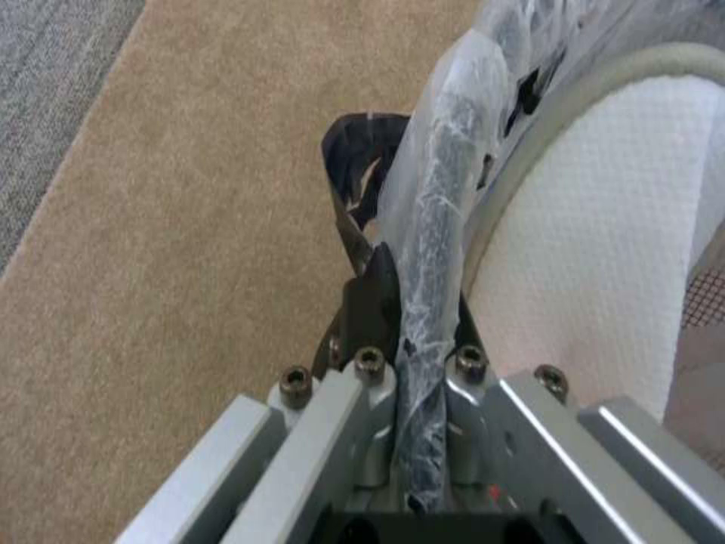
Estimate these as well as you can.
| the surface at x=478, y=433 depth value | 3.8 inches. |
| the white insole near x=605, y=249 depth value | 5.6 inches. |
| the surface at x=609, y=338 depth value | 5.8 inches. |
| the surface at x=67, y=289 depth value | 14.6 inches. |
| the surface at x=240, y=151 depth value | 17.8 inches. |
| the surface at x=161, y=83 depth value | 18.3 inches. |
